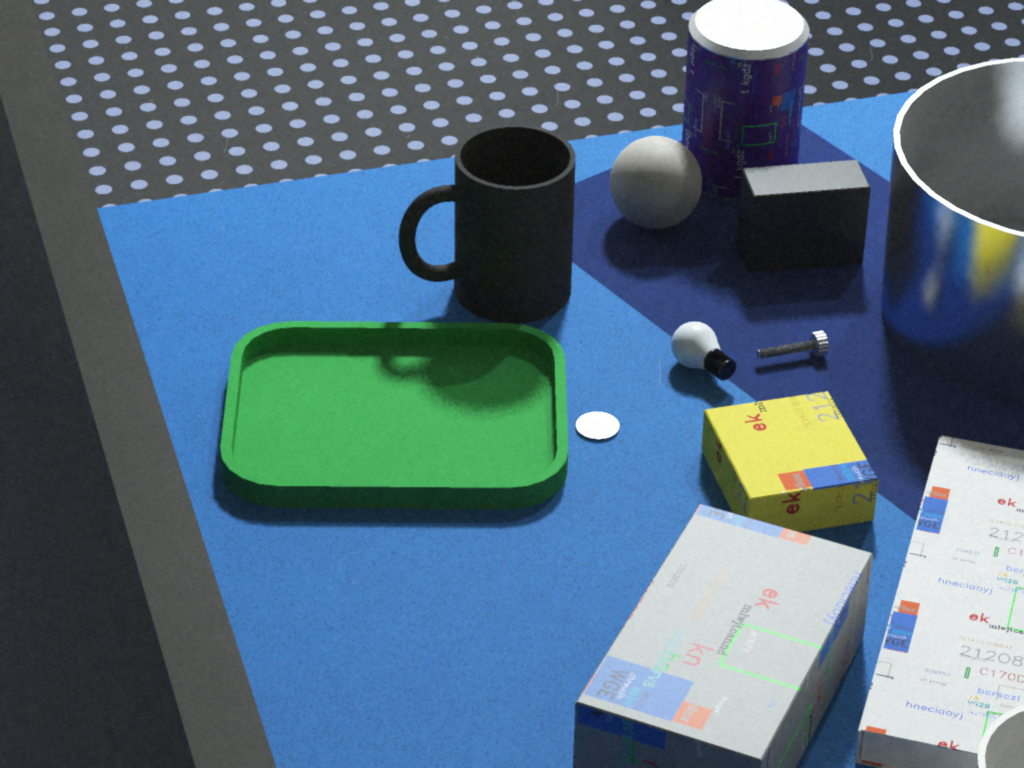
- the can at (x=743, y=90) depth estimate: 1.78 m
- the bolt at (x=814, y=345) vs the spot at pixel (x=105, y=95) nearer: The bolt at (x=814, y=345)
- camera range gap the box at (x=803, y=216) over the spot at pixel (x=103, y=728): 0.74 m
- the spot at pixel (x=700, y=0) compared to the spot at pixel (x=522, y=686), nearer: The spot at pixel (x=522, y=686)
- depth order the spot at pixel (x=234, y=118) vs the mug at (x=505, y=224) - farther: The spot at pixel (x=234, y=118)
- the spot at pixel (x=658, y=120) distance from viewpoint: 3.23 m
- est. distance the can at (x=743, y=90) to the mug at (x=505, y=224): 0.19 m
